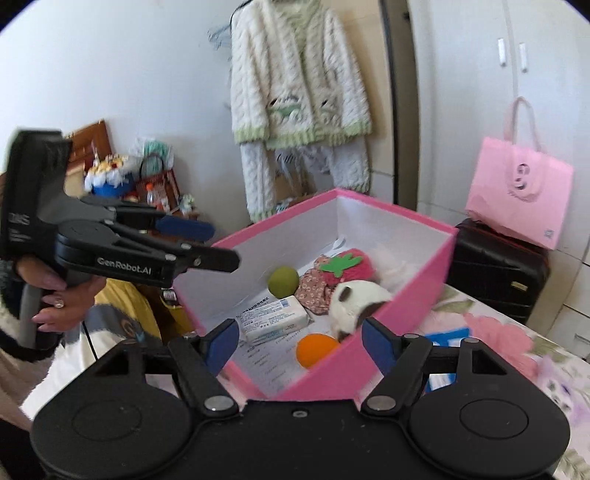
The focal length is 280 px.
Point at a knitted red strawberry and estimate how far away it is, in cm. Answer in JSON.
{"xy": [350, 264], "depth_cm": 31.8}
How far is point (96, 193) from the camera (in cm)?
94.4
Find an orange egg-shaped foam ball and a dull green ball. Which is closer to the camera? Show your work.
Orange egg-shaped foam ball: pixel (317, 349), depth ≈ 27.5 cm
Dull green ball: pixel (283, 281), depth ≈ 37.1 cm
Compare the depths: 27.5 < 37.1
Closer to the camera: orange egg-shaped foam ball
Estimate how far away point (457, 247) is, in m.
0.727
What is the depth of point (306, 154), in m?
1.389
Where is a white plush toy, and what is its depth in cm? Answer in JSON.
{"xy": [354, 299], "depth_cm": 26.8}
